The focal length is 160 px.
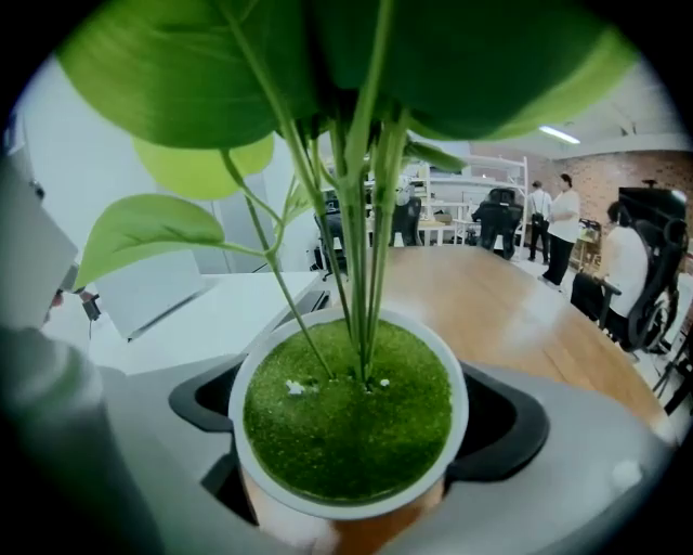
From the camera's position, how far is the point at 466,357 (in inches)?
7.00

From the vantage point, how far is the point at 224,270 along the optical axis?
71.1 cm

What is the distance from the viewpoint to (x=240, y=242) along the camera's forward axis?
0.77m

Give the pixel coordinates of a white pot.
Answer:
(348, 417)
